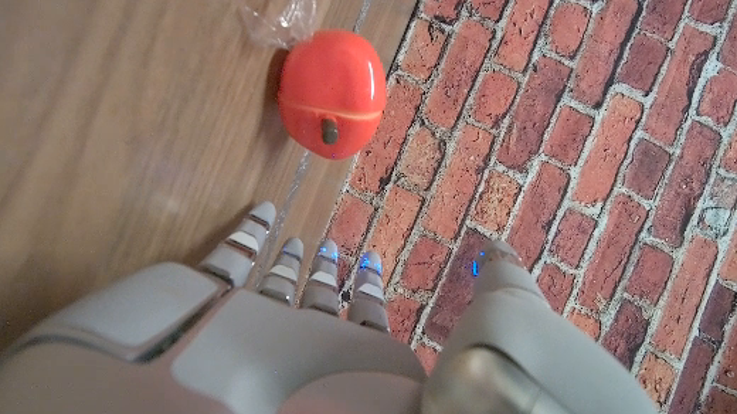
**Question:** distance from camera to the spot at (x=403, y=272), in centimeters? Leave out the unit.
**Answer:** 51.7

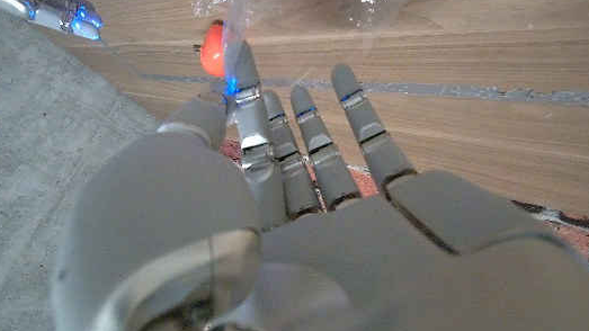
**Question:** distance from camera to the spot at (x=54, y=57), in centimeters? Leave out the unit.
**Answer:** 56.9

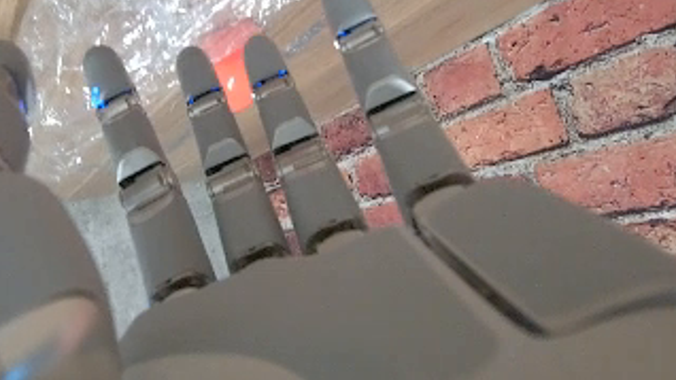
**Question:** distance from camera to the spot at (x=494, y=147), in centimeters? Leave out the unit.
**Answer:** 60.6

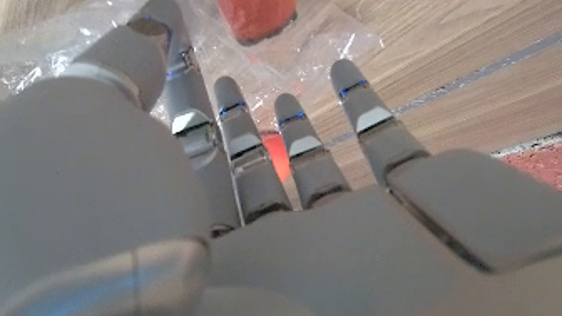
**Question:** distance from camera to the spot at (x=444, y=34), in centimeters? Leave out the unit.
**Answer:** 28.7

